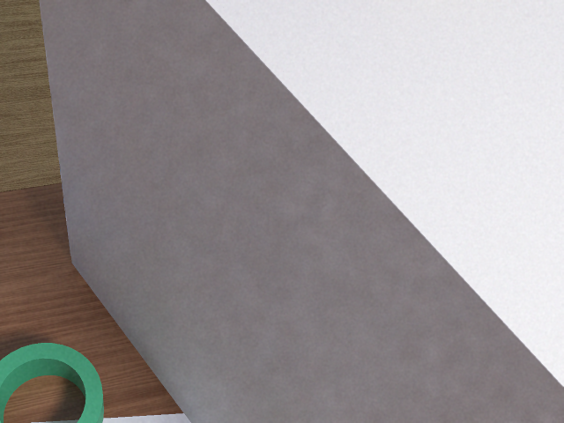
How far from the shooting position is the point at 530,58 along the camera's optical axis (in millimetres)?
364

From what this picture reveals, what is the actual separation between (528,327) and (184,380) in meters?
0.47

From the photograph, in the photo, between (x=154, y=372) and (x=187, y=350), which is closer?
(x=187, y=350)

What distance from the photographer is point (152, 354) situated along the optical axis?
76.4 cm

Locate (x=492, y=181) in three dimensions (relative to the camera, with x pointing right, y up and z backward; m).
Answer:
(0.084, 0.012, -0.327)

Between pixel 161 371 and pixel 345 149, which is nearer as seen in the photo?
pixel 345 149

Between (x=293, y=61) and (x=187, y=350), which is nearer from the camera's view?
(x=293, y=61)

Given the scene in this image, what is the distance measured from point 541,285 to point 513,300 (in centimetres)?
1.4

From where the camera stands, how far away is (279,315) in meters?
0.46

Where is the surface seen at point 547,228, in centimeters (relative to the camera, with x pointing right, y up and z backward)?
(10.4, -0.7, -32.0)

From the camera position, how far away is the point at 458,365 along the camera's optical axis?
337 millimetres

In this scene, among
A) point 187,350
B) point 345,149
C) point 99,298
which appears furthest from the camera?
point 99,298

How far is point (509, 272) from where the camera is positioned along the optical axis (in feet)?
1.01

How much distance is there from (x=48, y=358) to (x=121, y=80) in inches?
14.07

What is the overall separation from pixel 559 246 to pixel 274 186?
13.4 cm

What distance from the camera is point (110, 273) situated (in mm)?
731

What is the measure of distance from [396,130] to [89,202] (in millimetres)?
391

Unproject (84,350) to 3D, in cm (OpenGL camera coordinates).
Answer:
(-19.3, -13.6, -79.6)

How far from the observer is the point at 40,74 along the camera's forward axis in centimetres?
191.9

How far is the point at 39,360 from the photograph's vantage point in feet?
2.43

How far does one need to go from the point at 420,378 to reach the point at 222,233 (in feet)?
0.50

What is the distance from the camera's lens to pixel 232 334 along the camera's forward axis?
1.797 feet

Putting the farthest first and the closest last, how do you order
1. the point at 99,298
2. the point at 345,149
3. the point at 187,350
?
the point at 99,298
the point at 187,350
the point at 345,149
